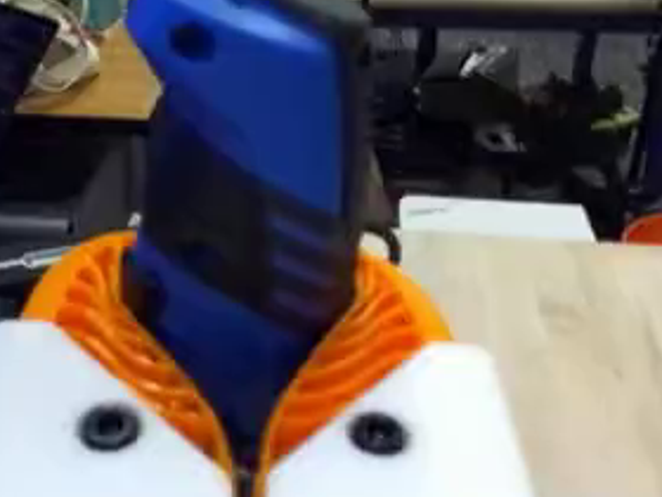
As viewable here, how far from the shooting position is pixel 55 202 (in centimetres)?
143.4

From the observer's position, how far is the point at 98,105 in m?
1.41

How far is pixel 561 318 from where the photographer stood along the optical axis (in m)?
0.79

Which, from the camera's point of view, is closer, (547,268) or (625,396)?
(625,396)

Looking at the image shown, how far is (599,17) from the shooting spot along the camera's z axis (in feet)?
7.06

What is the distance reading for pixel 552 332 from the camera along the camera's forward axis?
77.5 cm

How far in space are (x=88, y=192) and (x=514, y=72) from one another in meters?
1.81

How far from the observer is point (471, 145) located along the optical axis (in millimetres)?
2789

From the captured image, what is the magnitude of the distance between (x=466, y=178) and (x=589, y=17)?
70.6 cm

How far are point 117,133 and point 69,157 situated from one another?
0.16m

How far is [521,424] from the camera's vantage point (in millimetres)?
672

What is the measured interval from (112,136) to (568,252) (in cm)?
83.1

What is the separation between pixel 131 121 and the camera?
138.0cm

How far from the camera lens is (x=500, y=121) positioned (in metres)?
2.78

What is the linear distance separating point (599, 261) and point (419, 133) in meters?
2.05

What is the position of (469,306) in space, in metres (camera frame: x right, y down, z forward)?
(0.121, 0.051, 0.802)

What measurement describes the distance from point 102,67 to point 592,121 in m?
1.70

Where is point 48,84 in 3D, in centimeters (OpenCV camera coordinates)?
(-48.2, -28.0, 141.8)

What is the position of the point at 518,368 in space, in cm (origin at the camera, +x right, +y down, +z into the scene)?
(14.8, 9.5, 73.0)
